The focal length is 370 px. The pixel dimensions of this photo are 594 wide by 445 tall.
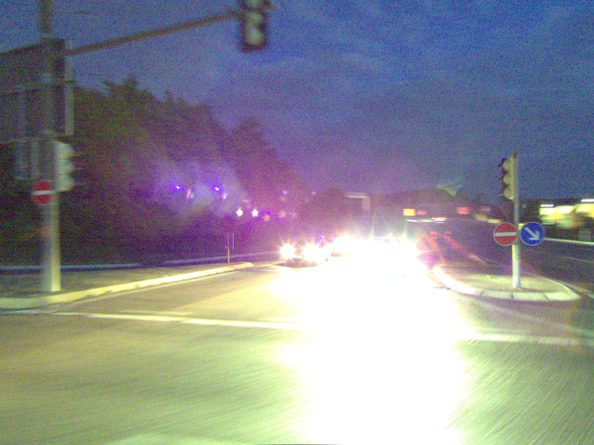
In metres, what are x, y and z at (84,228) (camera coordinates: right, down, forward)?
(-13.61, 0.37, 23.55)

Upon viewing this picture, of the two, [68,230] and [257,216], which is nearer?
[68,230]

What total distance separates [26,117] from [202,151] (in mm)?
24741

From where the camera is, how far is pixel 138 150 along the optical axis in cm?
2710

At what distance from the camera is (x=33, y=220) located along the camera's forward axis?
73.9ft

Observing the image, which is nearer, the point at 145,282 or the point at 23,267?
the point at 145,282

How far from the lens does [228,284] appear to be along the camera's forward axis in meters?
11.2

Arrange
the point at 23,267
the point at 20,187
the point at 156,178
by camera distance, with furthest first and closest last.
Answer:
the point at 156,178, the point at 20,187, the point at 23,267

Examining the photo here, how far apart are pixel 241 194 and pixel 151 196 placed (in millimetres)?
12492

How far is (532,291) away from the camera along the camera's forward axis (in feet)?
29.4

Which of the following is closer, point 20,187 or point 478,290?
point 478,290

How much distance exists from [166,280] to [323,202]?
61619mm

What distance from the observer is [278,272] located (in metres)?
14.4

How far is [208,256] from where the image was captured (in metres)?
24.5

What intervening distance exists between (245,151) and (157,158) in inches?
709

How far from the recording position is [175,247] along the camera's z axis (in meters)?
27.4

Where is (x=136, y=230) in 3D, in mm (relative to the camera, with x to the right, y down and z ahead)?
(-11215, 567, 25601)

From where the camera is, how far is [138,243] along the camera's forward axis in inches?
1019

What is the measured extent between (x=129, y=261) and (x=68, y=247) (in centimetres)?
472

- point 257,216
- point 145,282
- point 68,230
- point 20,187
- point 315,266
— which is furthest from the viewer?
point 257,216

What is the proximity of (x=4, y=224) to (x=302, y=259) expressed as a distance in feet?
60.6

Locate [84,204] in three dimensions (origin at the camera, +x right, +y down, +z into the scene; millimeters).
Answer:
(-13267, -1111, 22978)

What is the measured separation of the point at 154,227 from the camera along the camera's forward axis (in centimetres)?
2580
